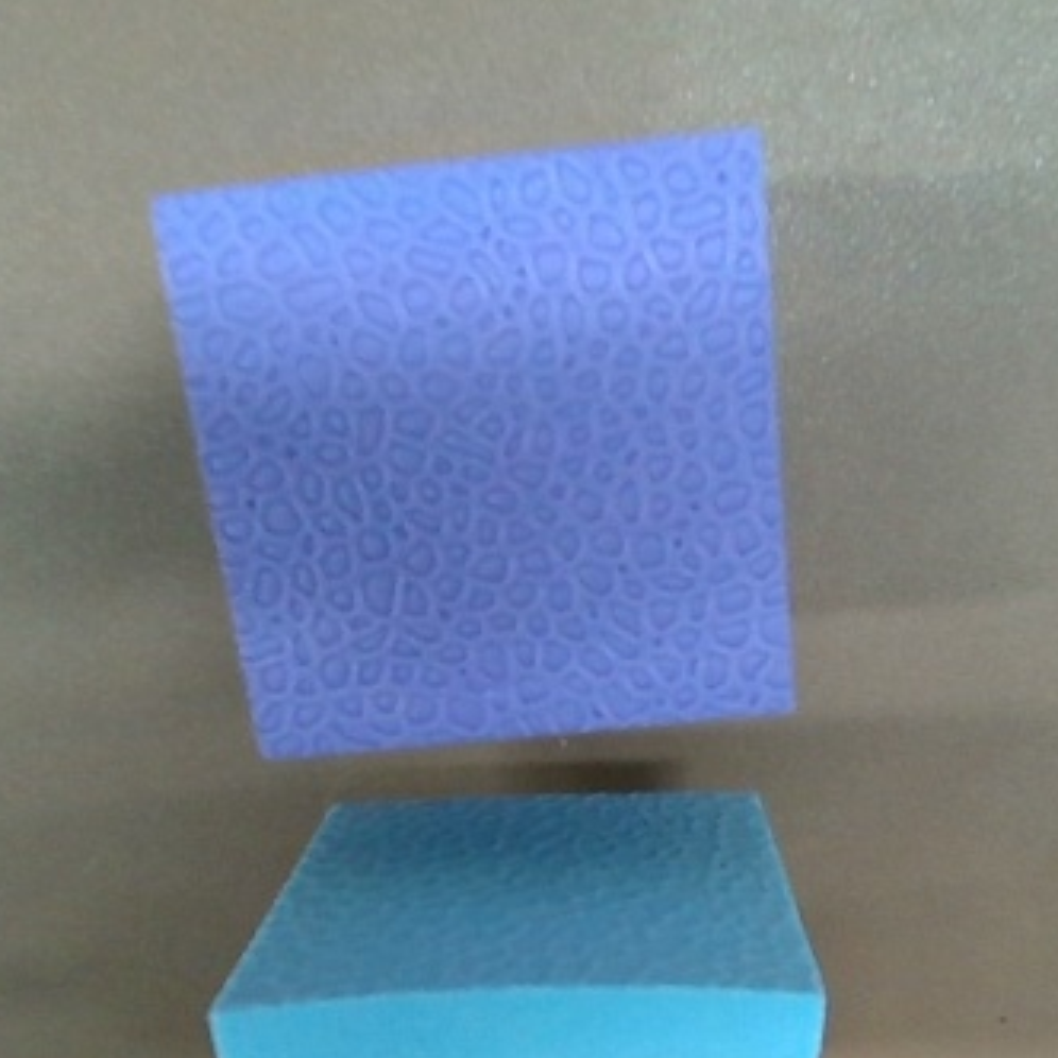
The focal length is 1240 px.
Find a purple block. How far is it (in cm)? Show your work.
Position in the image: (479, 384)
Edge pixels: (455, 164), (515, 737)
Apparent size = √((515 − 455)² + (737 − 164)²) = 576 px
Actual size ≈ 5.7 cm
Depth = focal length × actual size / apparent size = 1240 × 5.7 / 576 = 12.3 cm
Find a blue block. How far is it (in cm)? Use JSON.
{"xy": [524, 1027], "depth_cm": 12.2}
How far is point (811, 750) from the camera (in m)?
0.200
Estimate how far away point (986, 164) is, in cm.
17.1
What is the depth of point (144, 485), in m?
0.187
